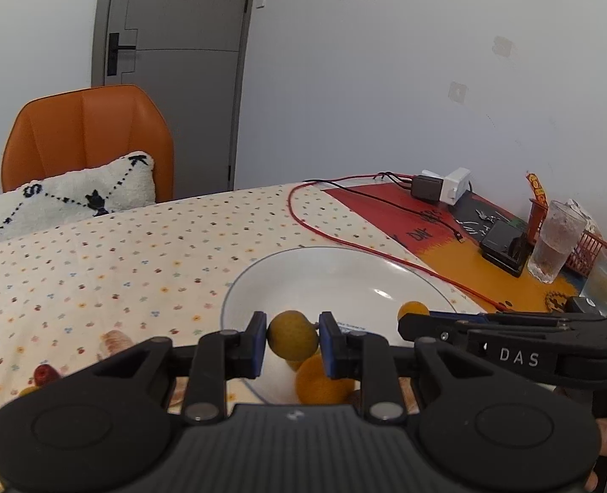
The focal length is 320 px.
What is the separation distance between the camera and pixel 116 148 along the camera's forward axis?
28.01 inches

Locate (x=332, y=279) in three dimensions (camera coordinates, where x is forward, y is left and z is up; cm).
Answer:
(32.1, -3.0, -3.4)

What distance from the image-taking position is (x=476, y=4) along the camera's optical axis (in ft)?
1.932

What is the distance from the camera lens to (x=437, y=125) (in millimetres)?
843

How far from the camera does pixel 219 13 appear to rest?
4.561 ft

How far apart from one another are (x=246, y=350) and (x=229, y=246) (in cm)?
28.7

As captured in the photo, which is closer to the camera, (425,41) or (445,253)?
(445,253)

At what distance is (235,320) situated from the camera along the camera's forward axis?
234 millimetres

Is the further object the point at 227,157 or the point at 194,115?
the point at 227,157

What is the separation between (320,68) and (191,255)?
3.727 feet

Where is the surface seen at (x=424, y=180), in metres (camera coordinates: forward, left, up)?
(0.606, -0.249, 0.136)

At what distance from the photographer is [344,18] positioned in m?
0.992

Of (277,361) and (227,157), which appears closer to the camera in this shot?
(277,361)

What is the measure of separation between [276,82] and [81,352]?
1.540 metres

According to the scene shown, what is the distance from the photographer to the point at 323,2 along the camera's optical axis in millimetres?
1044

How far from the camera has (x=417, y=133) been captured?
90.8 centimetres

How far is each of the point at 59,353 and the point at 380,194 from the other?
57.9cm

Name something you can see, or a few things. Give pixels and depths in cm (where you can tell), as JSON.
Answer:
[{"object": "orange chair", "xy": [87, 140], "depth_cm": 66.4}, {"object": "small red fruit", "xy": [45, 373], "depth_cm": 16.2}, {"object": "cream tablecloth", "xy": [87, 267], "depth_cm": 29.8}, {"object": "larger orange", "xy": [320, 379]}, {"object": "small brownish-yellow fruit", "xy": [292, 334], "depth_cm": 13.5}, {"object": "white cushion", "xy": [70, 195], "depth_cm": 56.9}]
